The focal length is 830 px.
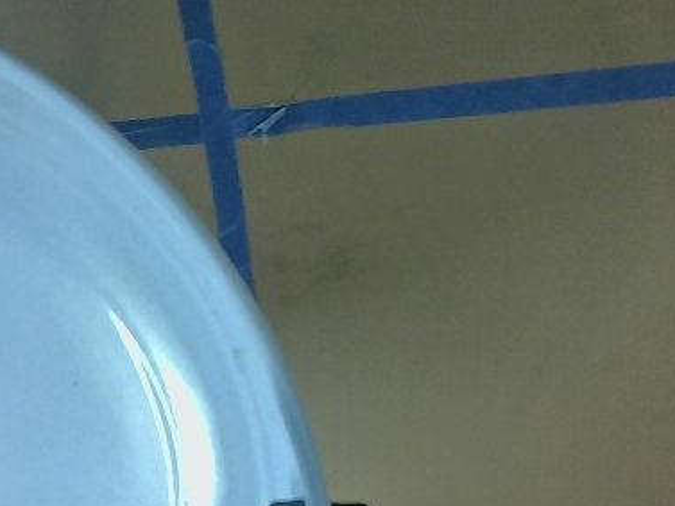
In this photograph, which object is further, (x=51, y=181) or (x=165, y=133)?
(x=165, y=133)

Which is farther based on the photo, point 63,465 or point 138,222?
point 63,465

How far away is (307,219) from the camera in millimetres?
269

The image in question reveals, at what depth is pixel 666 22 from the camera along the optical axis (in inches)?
9.33

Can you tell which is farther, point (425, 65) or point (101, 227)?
point (425, 65)

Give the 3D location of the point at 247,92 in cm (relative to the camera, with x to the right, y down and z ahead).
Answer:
(-2.8, -5.0, 25.6)

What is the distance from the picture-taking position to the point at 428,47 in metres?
0.247

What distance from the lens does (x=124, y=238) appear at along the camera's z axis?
163 mm

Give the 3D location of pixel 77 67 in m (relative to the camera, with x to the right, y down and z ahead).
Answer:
(-0.082, -0.059, 0.258)

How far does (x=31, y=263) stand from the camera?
169mm

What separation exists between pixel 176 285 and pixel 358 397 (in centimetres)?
13.9

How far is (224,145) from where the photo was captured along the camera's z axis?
10.36 inches

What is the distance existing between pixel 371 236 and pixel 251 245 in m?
0.040

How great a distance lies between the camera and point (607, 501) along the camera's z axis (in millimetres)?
293

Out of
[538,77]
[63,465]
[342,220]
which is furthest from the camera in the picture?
[342,220]

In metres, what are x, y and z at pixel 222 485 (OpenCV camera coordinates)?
(-0.024, 0.050, 0.177)

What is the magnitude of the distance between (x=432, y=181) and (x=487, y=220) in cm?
2.1

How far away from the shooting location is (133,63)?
0.841ft

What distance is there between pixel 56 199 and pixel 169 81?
4.09 inches

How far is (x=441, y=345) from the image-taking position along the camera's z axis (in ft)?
0.916

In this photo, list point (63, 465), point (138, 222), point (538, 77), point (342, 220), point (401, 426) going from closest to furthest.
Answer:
point (138, 222)
point (63, 465)
point (538, 77)
point (342, 220)
point (401, 426)

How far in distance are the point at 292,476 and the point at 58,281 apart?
2.47 inches

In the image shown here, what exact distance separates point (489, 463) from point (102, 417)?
0.519 feet
